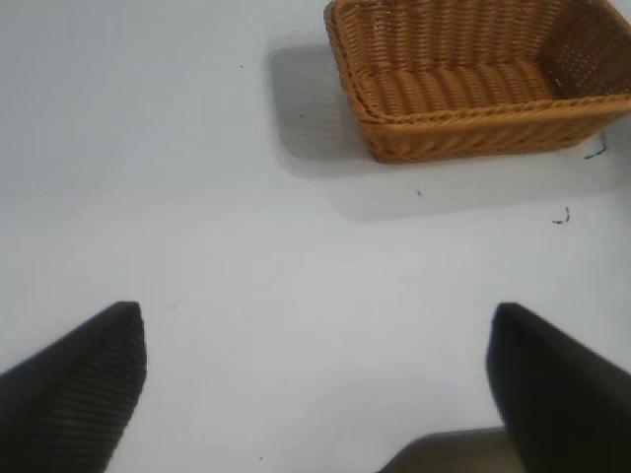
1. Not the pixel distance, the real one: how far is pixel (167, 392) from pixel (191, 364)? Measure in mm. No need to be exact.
It comes to 23mm.
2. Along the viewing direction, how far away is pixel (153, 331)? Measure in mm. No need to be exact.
350mm or so.
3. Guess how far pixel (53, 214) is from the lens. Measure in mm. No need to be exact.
About 405mm.
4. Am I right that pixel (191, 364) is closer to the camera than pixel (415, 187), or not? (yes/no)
Yes
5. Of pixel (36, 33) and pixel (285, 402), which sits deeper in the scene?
I'd go with pixel (36, 33).
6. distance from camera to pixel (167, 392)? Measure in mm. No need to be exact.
It's 325mm away.
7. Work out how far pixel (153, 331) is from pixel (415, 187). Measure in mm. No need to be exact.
That's roughly 233mm.
